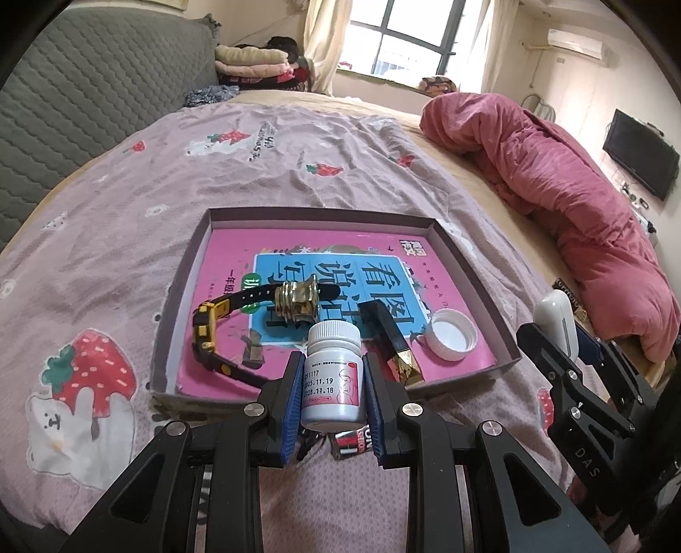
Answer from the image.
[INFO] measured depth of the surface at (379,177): 484mm
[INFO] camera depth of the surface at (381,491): 145mm
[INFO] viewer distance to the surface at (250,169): 409mm
